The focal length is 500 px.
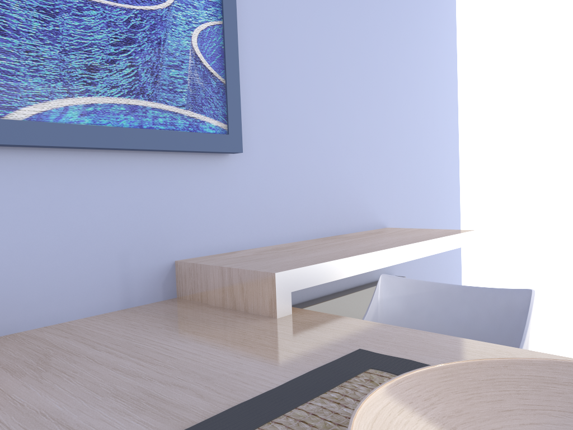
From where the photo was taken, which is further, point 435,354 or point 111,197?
point 111,197

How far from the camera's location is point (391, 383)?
0.65 meters

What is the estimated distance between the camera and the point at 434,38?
9.62ft

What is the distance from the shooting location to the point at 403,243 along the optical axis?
1860 mm

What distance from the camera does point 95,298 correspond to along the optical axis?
4.69 feet

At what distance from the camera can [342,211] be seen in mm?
2285

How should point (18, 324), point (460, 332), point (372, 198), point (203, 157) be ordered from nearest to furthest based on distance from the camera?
point (18, 324) → point (460, 332) → point (203, 157) → point (372, 198)

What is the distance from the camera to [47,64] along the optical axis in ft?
4.14

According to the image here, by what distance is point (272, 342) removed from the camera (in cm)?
111

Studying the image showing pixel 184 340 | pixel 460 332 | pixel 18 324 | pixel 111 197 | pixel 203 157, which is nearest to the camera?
pixel 184 340

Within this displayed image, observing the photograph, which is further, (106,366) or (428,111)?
(428,111)

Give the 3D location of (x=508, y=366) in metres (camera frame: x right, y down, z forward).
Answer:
(0.32, 0.22, 0.71)

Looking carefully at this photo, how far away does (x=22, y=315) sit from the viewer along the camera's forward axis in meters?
1.29

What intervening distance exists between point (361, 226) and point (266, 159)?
70 centimetres

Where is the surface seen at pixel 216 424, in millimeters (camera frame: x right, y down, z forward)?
(-103, 305, 725)

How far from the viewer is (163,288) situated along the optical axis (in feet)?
5.23

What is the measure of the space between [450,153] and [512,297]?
1.98 m

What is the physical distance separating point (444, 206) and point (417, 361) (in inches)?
87.7

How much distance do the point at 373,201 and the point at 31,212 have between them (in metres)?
1.61

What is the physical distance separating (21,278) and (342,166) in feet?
4.68

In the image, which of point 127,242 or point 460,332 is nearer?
point 460,332

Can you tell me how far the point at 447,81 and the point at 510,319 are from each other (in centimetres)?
215

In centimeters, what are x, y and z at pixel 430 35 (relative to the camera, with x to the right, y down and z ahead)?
(84, -104, 289)
